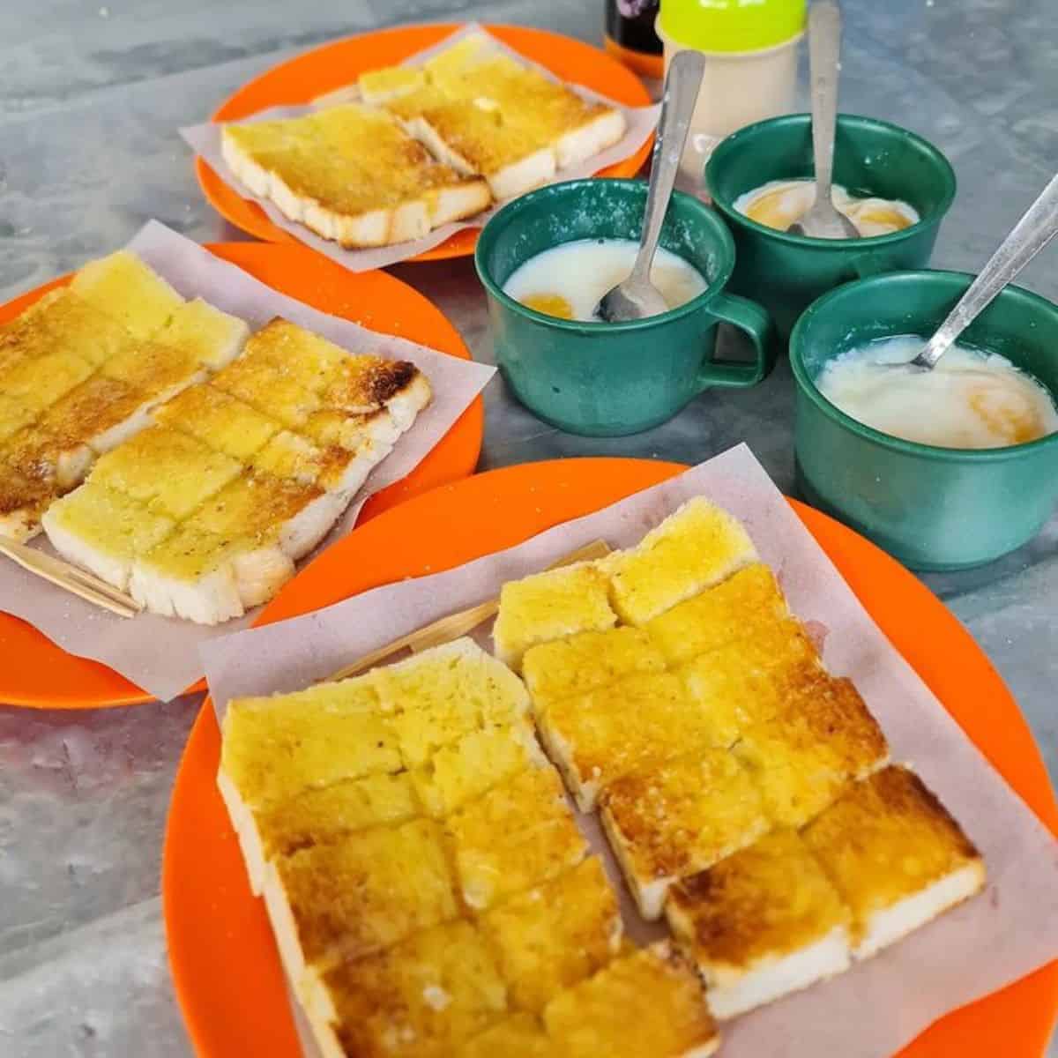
- Can you tell me which is farther away, the metal spoon at (658, 191) or the orange plate at (395, 51)?
- the orange plate
- Which object, the green ceramic cup at (624, 351) or the white parchment paper at (434, 238), has more distance to the camera?
- the white parchment paper
- How long does the soft boiled egg at (594, 277) measure from end to end?
- 2.6 inches
- Depth to the wooden skewer at (458, 620), please.
- 20.4 inches
- Wider than 6 inches? I mean the green ceramic cup at (624, 351). Write 1 for yes and 0 for no.
- 0
